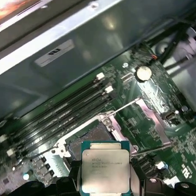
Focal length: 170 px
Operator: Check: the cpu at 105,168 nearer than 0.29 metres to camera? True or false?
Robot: True
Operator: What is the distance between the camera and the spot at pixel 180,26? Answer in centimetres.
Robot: Approximately 25.1 centimetres
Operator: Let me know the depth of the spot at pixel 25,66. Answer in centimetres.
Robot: Approximately 11.5 centimetres
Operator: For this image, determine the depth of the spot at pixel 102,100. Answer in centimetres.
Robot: Approximately 22.8 centimetres
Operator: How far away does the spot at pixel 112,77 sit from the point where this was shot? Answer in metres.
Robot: Approximately 0.235 metres
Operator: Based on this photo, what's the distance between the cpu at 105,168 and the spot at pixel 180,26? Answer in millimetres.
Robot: Approximately 228 millimetres
